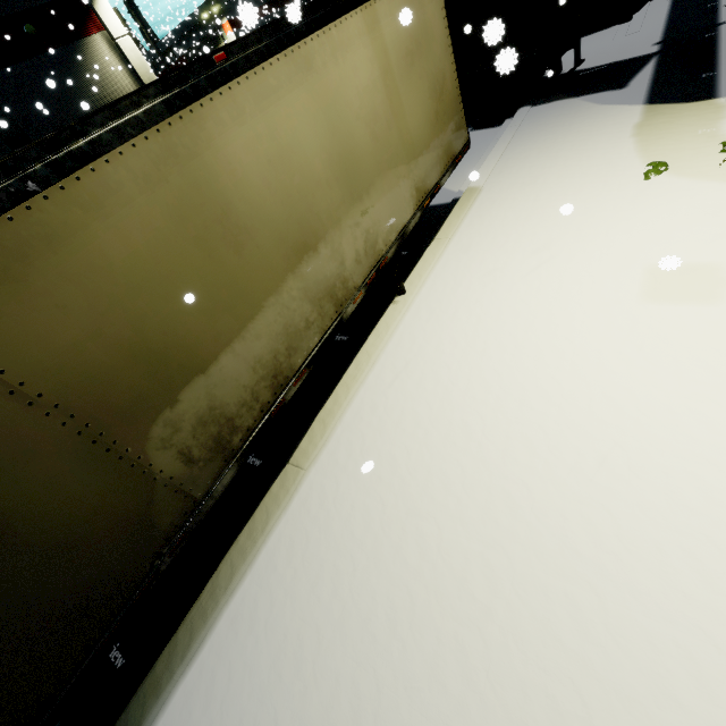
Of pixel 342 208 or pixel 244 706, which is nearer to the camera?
pixel 244 706

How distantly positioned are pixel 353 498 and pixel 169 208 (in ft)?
10.7

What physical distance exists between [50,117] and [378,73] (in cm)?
2197

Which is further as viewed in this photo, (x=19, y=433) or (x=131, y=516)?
(x=131, y=516)

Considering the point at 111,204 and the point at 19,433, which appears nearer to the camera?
the point at 19,433

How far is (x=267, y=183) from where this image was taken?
357cm

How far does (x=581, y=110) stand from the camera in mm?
8430

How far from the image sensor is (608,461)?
3254mm

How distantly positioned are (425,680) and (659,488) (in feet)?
7.86

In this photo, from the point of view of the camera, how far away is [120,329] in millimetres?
2721

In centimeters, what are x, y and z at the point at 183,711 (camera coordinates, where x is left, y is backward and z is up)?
(161, -325, -312)

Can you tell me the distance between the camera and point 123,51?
19.6m

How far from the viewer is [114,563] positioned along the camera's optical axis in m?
2.88

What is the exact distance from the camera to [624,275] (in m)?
4.63

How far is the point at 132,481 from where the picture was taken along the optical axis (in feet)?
9.57

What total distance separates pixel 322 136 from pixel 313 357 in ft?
8.17

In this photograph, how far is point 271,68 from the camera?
3.45 metres

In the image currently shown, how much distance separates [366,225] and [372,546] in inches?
153

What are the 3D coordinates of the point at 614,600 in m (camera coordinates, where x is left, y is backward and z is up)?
(-1.82, -2.63, -1.72)

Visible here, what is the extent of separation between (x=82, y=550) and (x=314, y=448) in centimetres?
246

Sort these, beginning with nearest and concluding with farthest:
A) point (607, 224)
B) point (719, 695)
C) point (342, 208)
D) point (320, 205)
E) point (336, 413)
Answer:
point (719, 695) → point (320, 205) → point (342, 208) → point (336, 413) → point (607, 224)

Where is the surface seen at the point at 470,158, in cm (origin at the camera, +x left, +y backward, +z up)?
(-289, -978, 552)

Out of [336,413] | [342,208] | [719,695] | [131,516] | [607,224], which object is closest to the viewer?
[719,695]
